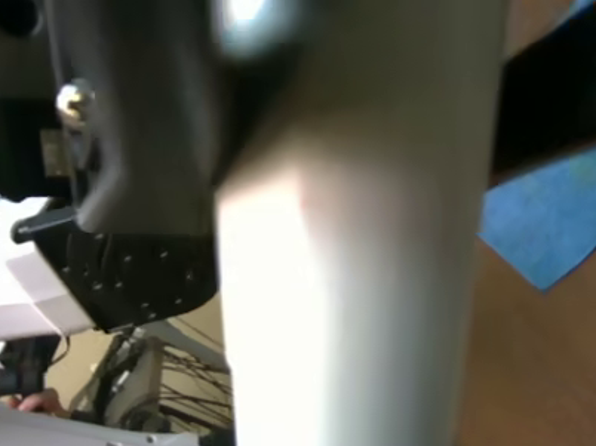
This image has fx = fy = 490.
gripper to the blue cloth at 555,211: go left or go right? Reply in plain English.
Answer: With the gripper as reference, the blue cloth at 555,211 sits to the right.
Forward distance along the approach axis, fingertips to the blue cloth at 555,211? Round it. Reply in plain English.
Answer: The gripper's remaining advance to be level with the blue cloth at 555,211 is 36cm.
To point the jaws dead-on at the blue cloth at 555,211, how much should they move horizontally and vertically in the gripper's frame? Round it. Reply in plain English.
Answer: The sideways and vertical offset from the gripper's axis to the blue cloth at 555,211 is 21cm right and 10cm down.
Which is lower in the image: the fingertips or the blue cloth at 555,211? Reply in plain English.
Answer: The fingertips are lower in the image.
